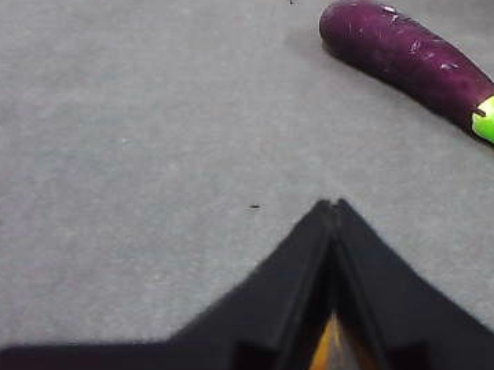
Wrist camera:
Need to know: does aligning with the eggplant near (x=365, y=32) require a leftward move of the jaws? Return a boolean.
false
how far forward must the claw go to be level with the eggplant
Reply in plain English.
27.4 cm along the approach axis.
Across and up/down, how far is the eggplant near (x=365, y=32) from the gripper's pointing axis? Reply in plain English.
It's 2.0 cm to the right and 2.9 cm down.
